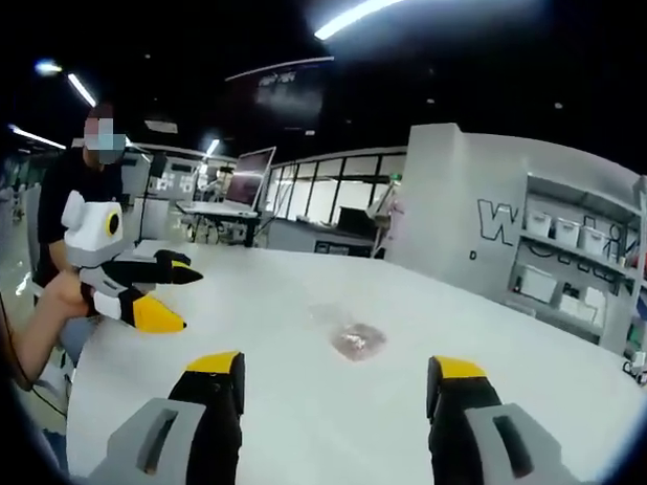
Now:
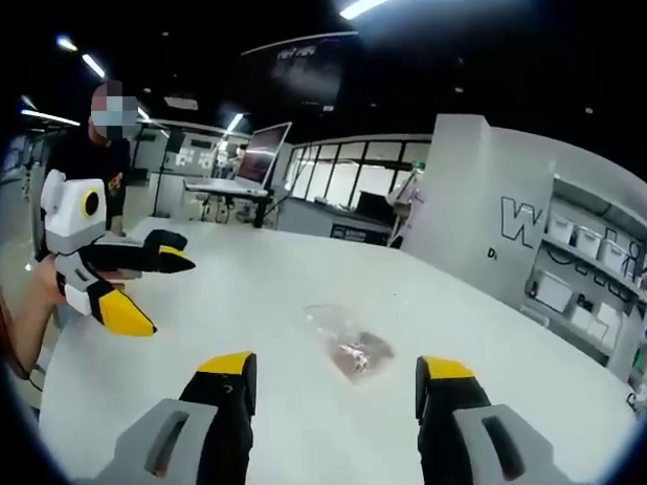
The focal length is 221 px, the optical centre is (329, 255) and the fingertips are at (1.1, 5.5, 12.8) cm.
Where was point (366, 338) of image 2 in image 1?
[362, 338]
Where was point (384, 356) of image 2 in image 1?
[381, 353]
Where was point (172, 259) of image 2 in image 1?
[183, 272]
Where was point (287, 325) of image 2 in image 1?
[285, 327]
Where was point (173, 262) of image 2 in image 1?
[184, 275]
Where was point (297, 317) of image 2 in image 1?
[294, 321]
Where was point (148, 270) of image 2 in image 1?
[162, 282]
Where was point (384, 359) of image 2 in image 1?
[381, 355]
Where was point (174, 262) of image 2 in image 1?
[185, 275]
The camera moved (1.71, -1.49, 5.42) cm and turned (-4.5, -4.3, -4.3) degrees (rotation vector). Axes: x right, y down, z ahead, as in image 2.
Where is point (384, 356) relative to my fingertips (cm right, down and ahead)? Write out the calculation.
In image 1: (381, 353)
Lens distortion: too large to triangulate
Depth: about 24.1 cm
Right of the camera: about 6.6 cm
Down from the camera: about 12.1 cm
From the fingertips = (right, down, depth) - fingertips = (6.6, 12.1, 24.1) - (1.1, 5.5, 12.8) = (5.5, 6.6, 11.3) cm
Between the fingers? no
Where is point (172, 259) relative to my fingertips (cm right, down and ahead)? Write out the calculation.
In image 1: (183, 272)
Lens distortion: too large to triangulate
Depth: about 20.5 cm
Right of the camera: about -17.9 cm
Down from the camera: about 0.4 cm
From the fingertips = (right, down, depth) - fingertips = (-17.9, 0.4, 20.5) - (1.1, 5.5, 12.8) = (-19.0, -5.1, 7.7) cm
Between the fingers? no
